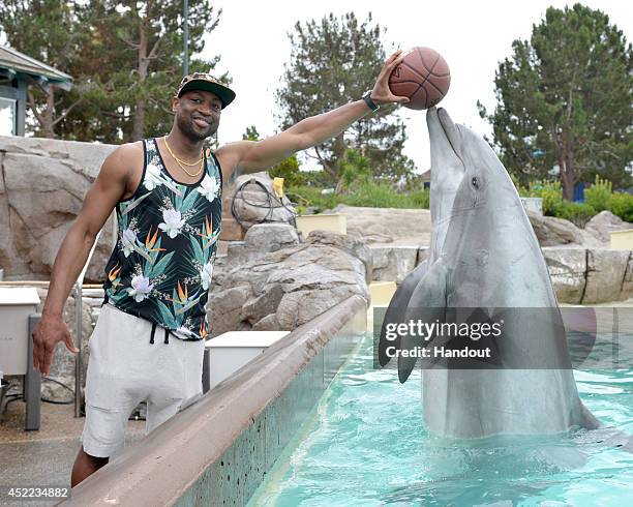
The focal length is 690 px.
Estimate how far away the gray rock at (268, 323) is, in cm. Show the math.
Opposite edges: (252, 328), (279, 323)
Real size: about 31.9 cm
Apparent size = sqrt((279 - 252)^2 + (328 - 323)^2) = 27 px
Distance = focal length * real size / apparent size = 690 * 31.9 / 27 = 815.2 cm
